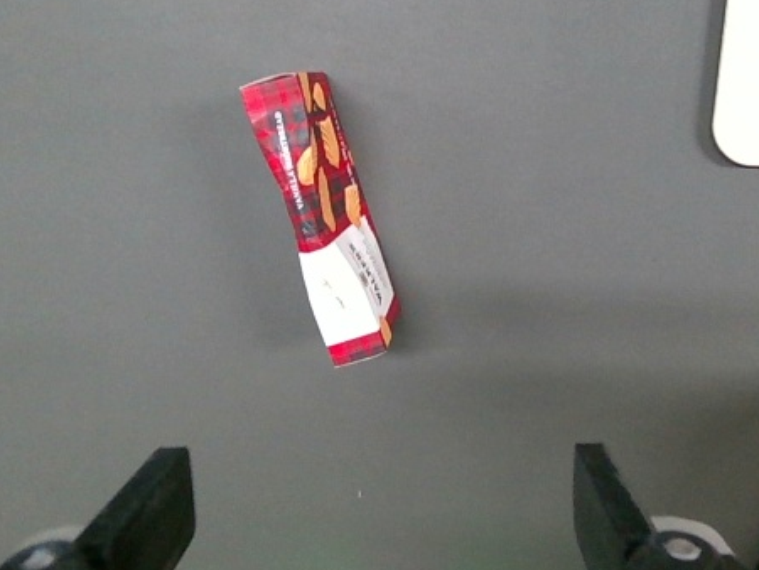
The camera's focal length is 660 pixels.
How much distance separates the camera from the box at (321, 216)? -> 47.6 centimetres
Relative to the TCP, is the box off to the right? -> no
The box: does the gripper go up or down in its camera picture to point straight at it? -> up
